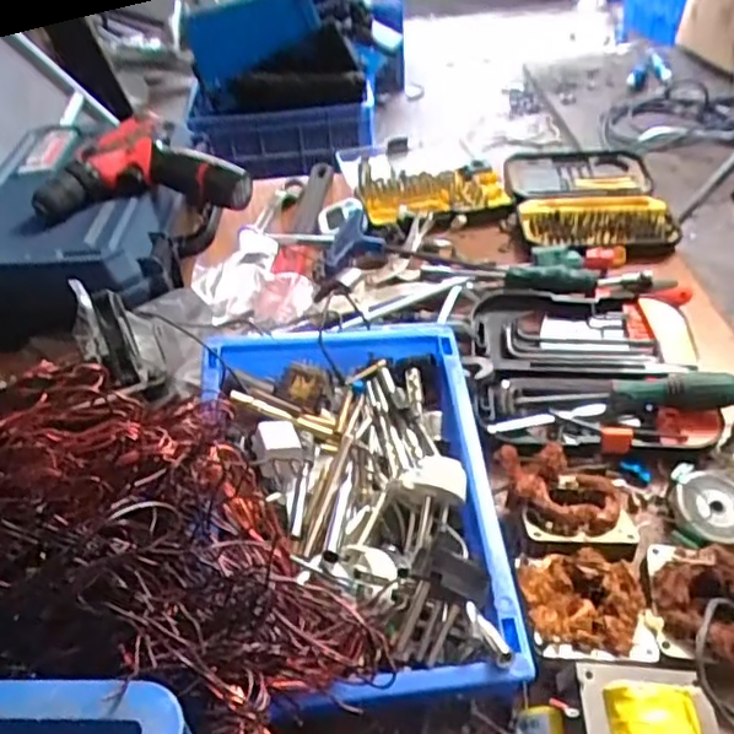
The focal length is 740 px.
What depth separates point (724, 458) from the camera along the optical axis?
64.1 cm

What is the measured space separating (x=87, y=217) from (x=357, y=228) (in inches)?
11.87

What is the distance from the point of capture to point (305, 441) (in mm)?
566

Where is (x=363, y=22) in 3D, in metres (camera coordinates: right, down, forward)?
(-0.011, -1.214, 2.594)

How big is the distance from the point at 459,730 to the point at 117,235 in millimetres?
573

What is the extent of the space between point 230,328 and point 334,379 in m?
0.171

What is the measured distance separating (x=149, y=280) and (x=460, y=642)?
19.17 inches

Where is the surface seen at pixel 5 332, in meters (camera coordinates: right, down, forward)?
(-0.379, -0.037, 0.771)

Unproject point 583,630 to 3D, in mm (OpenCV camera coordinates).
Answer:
(140, 171, 477)

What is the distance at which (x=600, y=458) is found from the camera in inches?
25.12

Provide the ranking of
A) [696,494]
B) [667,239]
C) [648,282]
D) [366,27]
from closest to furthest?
[696,494]
[648,282]
[667,239]
[366,27]

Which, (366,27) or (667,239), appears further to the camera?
(366,27)

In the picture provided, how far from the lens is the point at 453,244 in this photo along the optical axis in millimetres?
912

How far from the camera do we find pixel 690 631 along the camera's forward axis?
1.595ft

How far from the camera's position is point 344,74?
2.228 m

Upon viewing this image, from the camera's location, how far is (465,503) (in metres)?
0.521

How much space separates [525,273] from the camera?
81.5 cm

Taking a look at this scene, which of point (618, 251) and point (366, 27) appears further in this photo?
point (366, 27)

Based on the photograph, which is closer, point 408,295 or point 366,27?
point 408,295

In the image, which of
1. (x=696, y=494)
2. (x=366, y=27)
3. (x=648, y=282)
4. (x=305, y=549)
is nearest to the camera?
(x=305, y=549)

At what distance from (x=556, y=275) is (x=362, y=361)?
0.288 meters

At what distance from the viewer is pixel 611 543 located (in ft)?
1.759

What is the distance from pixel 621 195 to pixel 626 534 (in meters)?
0.560
